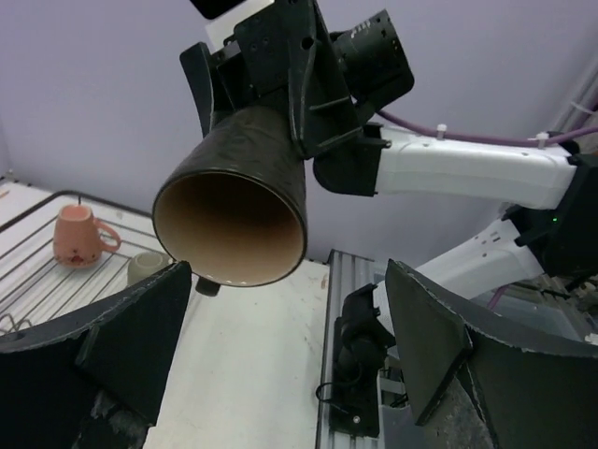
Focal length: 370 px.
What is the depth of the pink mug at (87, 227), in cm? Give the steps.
Real size ≈ 9.8 cm
Opposite edges: (87, 206), (87, 266)
Size in pixels = 266 − 206 = 60 px
Depth = focal length × real size ÷ size in pixels = 370 × 9.8 ÷ 60 = 60.4 cm
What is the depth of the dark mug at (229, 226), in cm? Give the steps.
Real size ≈ 8.1 cm
Opposite edges: (225, 119), (232, 285)
Size in pixels = √((232 − 225)² + (285 − 119)²) = 166 px
Depth = focal length × real size ÷ size in pixels = 370 × 8.1 ÷ 166 = 18.1 cm
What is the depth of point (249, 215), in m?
0.186
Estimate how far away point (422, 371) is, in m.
0.116
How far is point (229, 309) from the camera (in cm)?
62.1
